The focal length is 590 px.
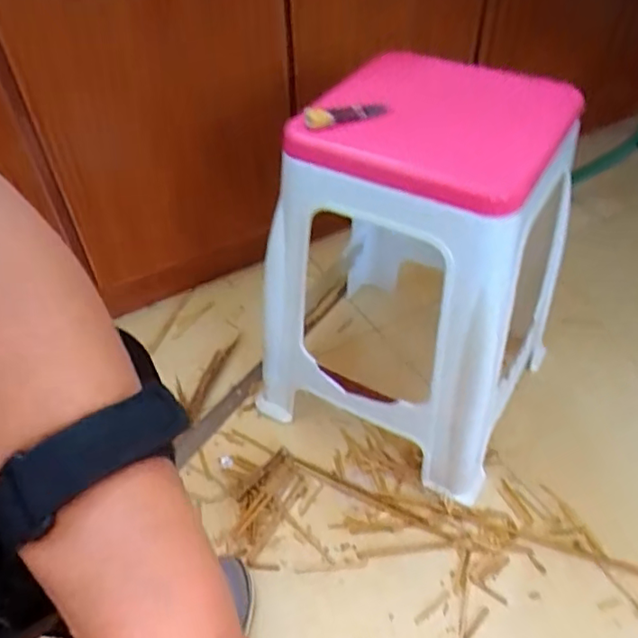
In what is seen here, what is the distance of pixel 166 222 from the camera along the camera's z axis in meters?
1.333

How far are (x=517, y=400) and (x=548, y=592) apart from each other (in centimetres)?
27.5

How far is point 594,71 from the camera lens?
1.381 m

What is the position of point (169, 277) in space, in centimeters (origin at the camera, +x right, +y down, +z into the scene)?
(-25.1, -6.9, 99.6)

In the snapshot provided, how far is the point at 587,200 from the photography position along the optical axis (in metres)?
1.133

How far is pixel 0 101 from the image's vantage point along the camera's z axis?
725 mm

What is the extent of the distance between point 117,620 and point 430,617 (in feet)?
1.989

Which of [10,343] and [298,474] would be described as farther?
[298,474]

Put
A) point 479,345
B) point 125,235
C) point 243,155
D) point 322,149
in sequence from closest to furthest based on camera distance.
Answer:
1. point 322,149
2. point 479,345
3. point 243,155
4. point 125,235

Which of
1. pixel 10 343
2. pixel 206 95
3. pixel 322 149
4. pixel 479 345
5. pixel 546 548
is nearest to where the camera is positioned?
pixel 10 343

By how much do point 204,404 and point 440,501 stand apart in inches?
14.43

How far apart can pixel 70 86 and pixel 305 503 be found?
0.684m

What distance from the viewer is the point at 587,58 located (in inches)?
52.72

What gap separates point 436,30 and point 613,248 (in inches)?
20.71

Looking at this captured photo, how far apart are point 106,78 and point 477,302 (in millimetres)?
645

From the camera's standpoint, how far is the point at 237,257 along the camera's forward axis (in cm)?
103.4

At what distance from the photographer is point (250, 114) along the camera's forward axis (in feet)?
3.611

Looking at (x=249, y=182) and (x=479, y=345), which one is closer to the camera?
(x=479, y=345)

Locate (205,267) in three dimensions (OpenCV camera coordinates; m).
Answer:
(-0.194, -0.089, 1.015)

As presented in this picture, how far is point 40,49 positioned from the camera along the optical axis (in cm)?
74.5

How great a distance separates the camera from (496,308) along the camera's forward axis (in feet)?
2.083

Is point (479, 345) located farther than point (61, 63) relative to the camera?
No

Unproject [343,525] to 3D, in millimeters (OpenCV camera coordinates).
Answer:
(32, 270, 770)
